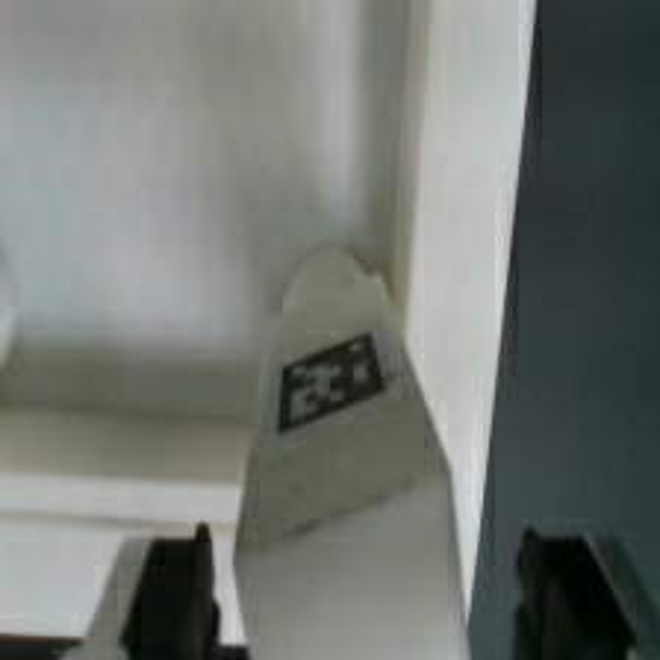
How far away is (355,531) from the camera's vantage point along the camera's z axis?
65 mm

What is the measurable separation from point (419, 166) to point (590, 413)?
0.09 metres

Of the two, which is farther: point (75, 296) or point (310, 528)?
point (75, 296)

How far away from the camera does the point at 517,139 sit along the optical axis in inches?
4.81

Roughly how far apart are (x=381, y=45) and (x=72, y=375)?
0.11 meters

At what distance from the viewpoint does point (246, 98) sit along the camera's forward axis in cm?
14.1

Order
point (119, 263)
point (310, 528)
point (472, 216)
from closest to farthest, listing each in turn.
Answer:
point (310, 528) < point (472, 216) < point (119, 263)

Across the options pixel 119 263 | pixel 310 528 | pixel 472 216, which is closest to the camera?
pixel 310 528

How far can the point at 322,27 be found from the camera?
0.458 feet

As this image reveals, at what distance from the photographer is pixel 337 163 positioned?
0.479 ft

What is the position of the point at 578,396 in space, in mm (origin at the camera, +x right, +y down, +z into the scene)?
(87, 14, 167)

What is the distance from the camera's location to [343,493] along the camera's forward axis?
0.07 metres

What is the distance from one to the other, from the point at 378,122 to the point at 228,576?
0.293 ft

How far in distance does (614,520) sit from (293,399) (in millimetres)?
146

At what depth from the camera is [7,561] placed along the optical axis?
5.13 inches

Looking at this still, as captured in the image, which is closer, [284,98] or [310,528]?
[310,528]

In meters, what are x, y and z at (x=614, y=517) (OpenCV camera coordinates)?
(0.105, 0.041, 0.176)

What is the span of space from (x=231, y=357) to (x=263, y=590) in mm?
92

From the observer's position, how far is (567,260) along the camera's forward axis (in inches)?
6.23

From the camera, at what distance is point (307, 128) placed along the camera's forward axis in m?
0.14

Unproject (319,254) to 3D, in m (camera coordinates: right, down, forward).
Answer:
(-0.005, -0.013, 0.147)

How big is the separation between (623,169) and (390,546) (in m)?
0.13

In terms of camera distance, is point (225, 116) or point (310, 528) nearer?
point (310, 528)
